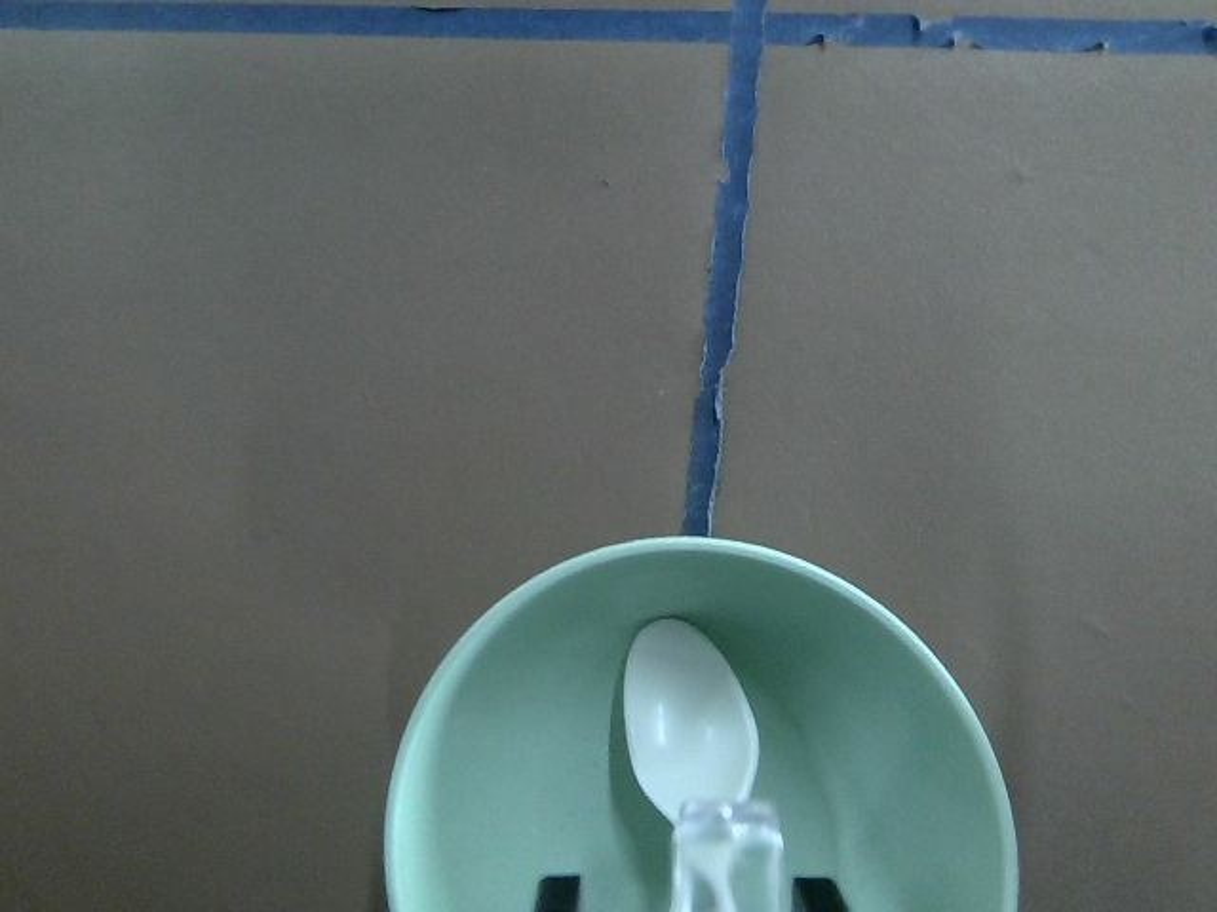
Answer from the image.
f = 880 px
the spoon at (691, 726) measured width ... 32 millimetres
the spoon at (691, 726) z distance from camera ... 225 millimetres
